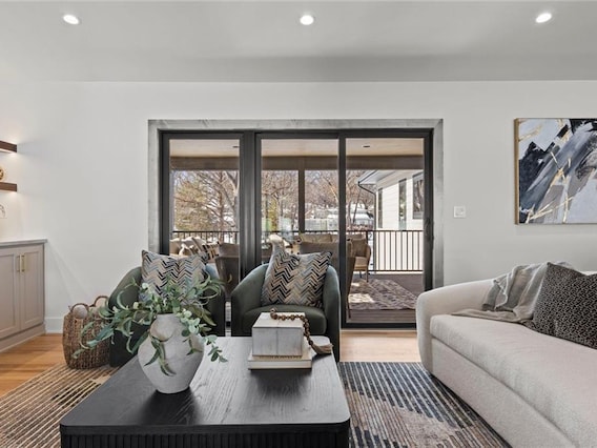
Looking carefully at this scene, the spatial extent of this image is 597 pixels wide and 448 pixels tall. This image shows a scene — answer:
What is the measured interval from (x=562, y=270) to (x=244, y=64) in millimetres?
2968

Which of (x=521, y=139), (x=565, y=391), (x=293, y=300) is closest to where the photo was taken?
(x=565, y=391)

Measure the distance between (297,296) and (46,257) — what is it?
2608 mm

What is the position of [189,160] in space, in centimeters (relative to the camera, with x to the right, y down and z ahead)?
(-112, -66, 430)

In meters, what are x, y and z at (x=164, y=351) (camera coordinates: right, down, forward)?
(-0.50, 0.48, 1.56)

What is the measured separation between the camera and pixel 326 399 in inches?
60.7

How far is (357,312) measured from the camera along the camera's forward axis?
4252 millimetres

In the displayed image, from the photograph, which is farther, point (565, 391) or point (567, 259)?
point (567, 259)

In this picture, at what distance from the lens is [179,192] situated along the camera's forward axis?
431 centimetres

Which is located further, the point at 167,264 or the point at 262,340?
the point at 167,264

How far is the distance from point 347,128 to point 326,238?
1117 millimetres

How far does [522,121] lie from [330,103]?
188 centimetres

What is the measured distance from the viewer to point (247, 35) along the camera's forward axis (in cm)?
328

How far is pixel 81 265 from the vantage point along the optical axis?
4119 mm

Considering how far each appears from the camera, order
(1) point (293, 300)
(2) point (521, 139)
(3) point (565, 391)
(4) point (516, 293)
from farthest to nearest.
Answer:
1. (2) point (521, 139)
2. (1) point (293, 300)
3. (4) point (516, 293)
4. (3) point (565, 391)

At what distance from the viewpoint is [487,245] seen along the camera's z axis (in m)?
4.06

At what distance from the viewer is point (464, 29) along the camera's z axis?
3.20m

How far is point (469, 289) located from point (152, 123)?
3.25m

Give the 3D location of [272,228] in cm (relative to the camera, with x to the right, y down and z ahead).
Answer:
(-26, 5, 428)

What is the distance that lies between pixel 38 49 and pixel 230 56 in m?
1.61

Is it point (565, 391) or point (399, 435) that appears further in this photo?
point (399, 435)

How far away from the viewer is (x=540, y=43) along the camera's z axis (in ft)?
11.1

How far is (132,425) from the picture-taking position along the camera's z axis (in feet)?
4.49
